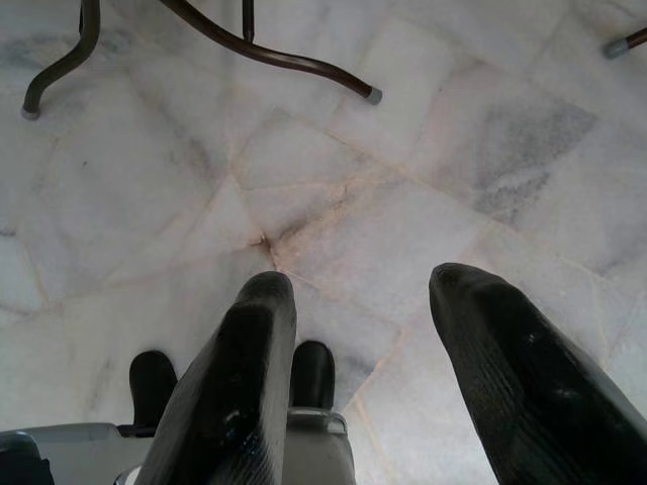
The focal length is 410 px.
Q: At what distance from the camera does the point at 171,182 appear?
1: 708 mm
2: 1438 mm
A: 1
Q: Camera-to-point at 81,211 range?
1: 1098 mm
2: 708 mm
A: 2
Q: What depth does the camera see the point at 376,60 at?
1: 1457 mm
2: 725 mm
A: 2
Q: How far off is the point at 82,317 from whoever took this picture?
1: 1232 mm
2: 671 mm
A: 2
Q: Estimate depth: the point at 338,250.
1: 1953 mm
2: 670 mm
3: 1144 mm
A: 2
